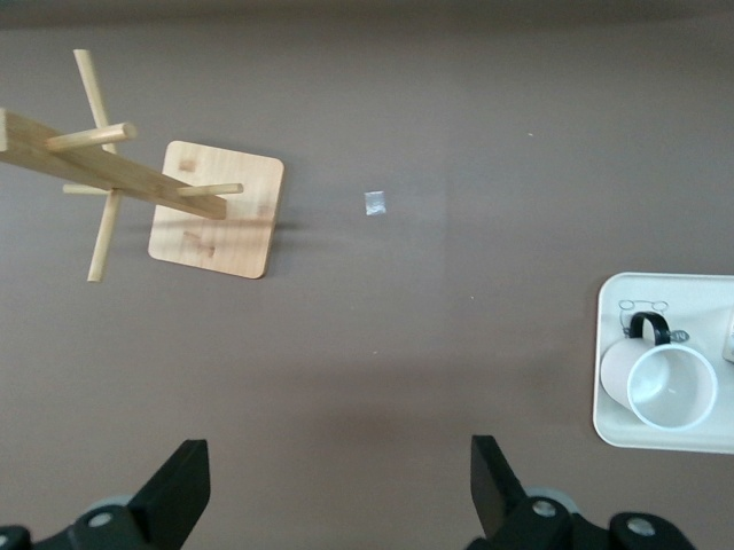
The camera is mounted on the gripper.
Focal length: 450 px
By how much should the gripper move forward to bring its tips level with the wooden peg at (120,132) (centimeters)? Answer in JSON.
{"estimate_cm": 10.2}
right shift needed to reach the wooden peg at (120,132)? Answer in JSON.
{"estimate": false}
